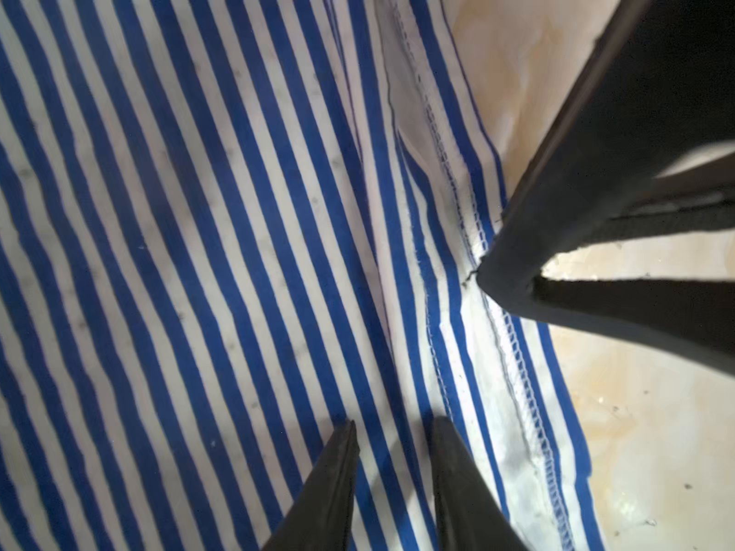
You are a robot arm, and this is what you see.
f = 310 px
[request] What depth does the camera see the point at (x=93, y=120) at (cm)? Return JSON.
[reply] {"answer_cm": 9.1}
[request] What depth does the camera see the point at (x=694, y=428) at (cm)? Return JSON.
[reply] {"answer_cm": 10.7}
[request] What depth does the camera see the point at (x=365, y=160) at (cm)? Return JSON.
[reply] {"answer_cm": 9.1}
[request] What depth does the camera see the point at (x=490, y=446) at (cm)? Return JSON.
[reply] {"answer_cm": 10.0}
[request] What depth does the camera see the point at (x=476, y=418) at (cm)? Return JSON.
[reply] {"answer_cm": 9.9}
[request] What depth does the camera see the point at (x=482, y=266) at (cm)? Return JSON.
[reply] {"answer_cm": 8.5}
